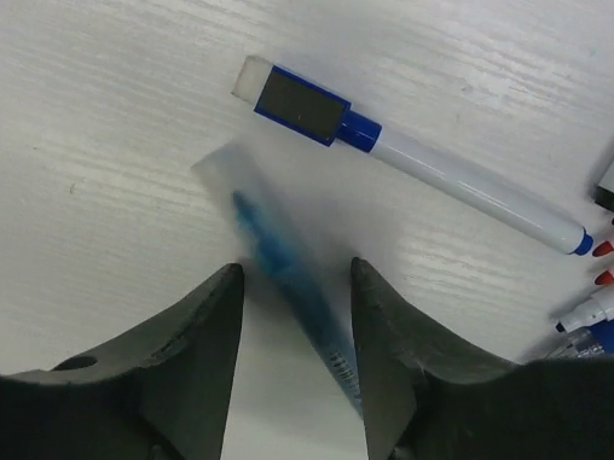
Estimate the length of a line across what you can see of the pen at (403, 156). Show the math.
True size ≈ 11.4 cm
Edge pixels: (240, 75), (589, 249)
Size in the image = √((589 − 240)² + (249 − 75)²) = 390 px
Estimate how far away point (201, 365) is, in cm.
9.1
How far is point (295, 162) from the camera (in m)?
0.140
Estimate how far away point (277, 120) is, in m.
0.126
